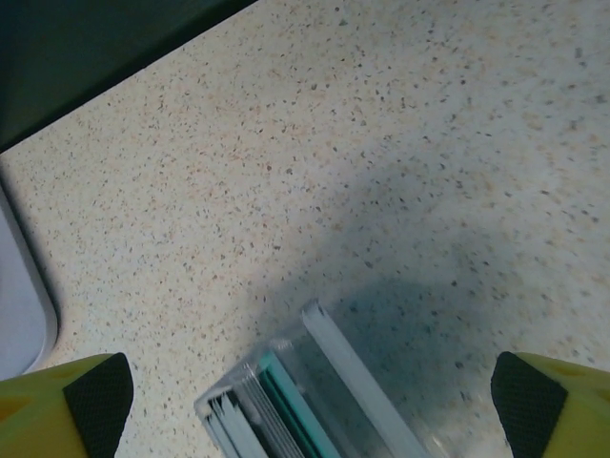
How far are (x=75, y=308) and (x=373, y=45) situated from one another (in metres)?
0.295

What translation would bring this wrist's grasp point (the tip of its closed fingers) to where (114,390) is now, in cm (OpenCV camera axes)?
(-4.7, 0.3, -0.6)

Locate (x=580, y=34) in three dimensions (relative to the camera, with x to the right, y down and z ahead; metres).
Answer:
(0.127, -0.091, 0.171)

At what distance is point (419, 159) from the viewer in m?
0.197

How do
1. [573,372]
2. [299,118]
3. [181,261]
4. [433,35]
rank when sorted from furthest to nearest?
[181,261]
[299,118]
[433,35]
[573,372]

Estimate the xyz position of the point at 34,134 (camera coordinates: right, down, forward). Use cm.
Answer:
(-24.6, -8.9, 33.4)

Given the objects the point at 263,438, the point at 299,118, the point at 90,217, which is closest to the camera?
the point at 263,438

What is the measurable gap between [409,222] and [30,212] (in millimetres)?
329

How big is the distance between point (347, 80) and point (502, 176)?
3.94 inches

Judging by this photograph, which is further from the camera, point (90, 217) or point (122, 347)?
point (90, 217)

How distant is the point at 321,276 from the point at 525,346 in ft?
0.352

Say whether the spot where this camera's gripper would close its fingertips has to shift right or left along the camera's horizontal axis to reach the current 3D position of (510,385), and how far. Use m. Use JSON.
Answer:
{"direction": "right", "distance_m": 0.046}

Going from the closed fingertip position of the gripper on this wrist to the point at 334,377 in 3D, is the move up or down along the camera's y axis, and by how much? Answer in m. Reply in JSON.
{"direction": "down", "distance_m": 0.046}

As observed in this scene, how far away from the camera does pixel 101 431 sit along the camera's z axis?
0.082 m

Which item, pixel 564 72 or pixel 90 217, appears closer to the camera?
pixel 564 72

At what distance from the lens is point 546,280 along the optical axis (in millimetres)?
171

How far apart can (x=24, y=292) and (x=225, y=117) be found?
0.790 ft

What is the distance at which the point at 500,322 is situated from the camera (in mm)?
178

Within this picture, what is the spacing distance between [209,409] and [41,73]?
10.44 inches

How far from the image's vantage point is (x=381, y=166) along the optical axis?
0.673 feet

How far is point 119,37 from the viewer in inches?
9.89

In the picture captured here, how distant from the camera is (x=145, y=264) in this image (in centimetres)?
27.2

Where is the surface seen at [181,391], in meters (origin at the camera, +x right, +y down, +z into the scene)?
(-0.085, 0.109, 0.254)

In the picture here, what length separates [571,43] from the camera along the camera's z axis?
0.564 feet

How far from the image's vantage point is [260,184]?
23.6cm

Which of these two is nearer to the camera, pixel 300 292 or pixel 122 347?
pixel 300 292

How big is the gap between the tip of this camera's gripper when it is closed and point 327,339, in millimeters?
40
